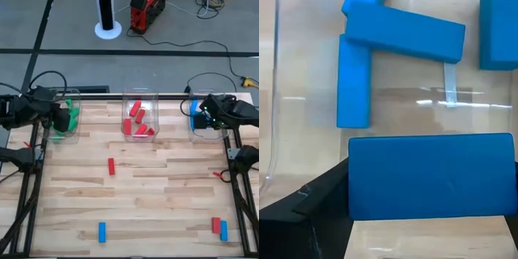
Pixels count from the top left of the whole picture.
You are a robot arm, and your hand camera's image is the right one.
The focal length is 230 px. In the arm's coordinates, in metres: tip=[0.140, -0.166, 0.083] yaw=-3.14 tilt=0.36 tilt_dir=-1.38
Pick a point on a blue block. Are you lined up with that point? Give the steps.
Blue block: pixel (433, 176)
Going straight down, the gripper lands at: (432, 167)
Error right in the image ≈ 0.000 m
Error up in the image ≈ 0.002 m
Image right, in the arm's axes = (cos(yaw), sin(yaw)) = (cos(-3.14), sin(-3.14)) = (-1.000, -0.002)
Image up, in the arm's axes = (-sin(yaw), cos(yaw)) = (0.002, -1.000)
Move = error right × image right + error up × image up = 0.000 × (-1.000, -0.002) + 0.002 × (0.002, -1.000) = (0.000, -0.002) m
New position = tip + move = (0.140, -0.166) + (0.000, -0.002) = (0.140, -0.168) m
Distance to move = √(0.000² + (-0.002)²) = 0.002 m
Lined up (within 0.02 m)? 0.002 < 0.02, so yes
